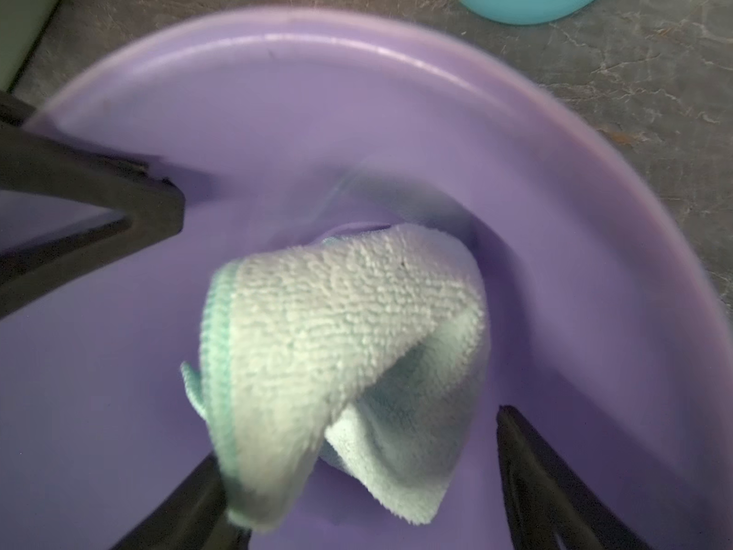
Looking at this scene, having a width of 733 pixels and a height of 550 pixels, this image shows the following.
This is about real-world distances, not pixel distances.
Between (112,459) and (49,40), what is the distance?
0.408 meters

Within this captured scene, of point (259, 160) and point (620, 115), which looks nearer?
point (259, 160)

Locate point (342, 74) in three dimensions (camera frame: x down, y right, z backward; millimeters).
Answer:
(-45, -5, -73)

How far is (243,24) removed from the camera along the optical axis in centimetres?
7.0

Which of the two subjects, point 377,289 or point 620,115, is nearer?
point 377,289

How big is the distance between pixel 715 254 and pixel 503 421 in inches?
10.89

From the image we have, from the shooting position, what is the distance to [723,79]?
0.234 metres

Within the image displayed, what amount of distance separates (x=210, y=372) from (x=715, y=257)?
345 mm

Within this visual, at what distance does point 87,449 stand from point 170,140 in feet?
0.424

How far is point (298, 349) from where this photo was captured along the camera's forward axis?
6.9 cm

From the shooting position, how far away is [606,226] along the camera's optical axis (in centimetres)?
6.1

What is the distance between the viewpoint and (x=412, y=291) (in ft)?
0.247

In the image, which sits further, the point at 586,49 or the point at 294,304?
the point at 586,49

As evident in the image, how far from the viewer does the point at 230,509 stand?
7.7 cm

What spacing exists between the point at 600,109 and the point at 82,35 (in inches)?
19.46

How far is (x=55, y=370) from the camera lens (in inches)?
4.94

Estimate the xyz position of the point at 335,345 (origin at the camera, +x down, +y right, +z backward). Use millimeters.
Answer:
(15, -7, -69)

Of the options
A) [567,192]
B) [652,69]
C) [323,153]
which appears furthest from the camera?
[652,69]

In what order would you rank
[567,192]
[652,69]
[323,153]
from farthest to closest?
[652,69] → [323,153] → [567,192]

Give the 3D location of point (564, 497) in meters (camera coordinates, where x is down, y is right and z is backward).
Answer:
(0.042, 0.041, -0.063)

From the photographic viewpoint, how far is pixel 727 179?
230 millimetres

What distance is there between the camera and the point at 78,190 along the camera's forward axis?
0.083 meters
